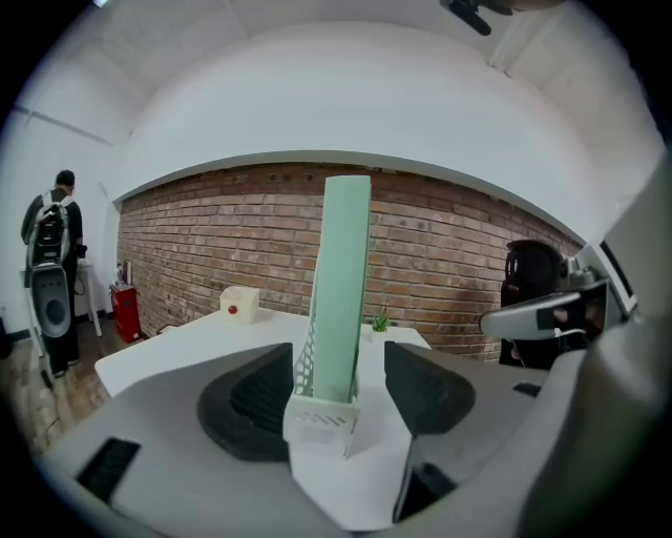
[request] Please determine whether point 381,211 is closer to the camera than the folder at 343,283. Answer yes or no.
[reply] no
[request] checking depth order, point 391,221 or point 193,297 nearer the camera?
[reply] point 391,221
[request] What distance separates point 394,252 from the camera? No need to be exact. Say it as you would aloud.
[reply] sixty-seven centimetres
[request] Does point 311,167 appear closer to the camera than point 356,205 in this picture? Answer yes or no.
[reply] no
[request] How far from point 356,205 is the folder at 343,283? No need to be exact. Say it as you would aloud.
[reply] six centimetres
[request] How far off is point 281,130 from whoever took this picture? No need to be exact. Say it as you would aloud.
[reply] fifty-three centimetres
